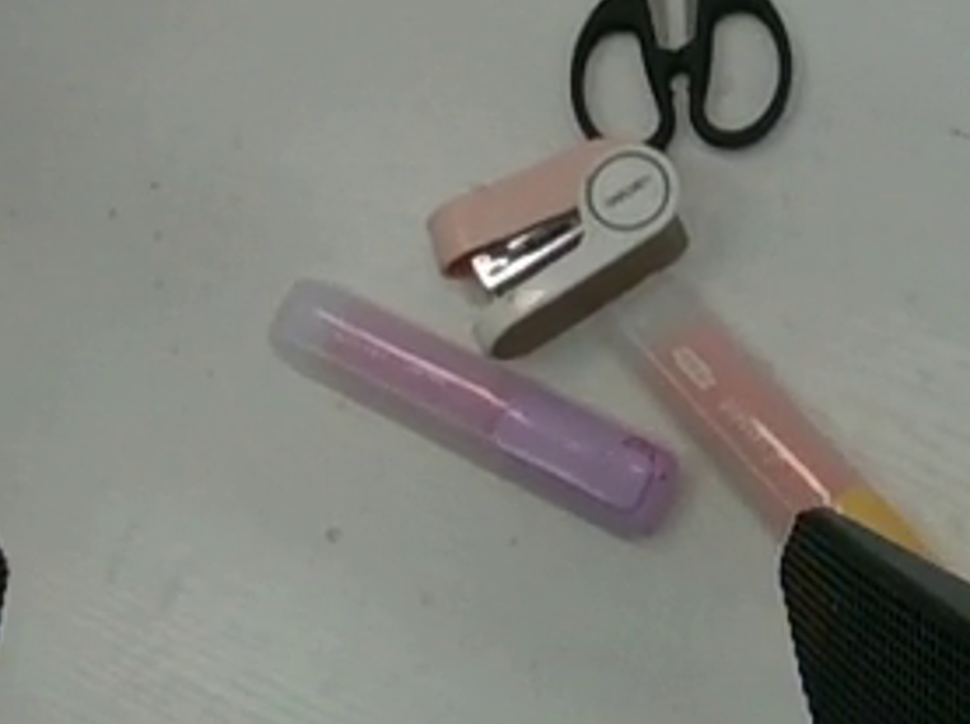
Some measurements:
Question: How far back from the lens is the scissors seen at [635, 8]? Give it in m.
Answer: The depth is 0.377 meters.

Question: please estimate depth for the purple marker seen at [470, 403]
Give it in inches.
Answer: Its depth is about 14.1 inches.

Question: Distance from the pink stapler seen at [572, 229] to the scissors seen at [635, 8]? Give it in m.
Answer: Roughly 0.071 meters in a straight line.

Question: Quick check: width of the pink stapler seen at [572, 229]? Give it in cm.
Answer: I'd put it at 4.0 centimeters.

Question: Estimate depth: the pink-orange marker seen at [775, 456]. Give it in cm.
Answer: Maybe 33.1 centimeters.

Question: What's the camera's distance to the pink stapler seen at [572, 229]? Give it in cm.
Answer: I'd estimate 35.2 centimeters.

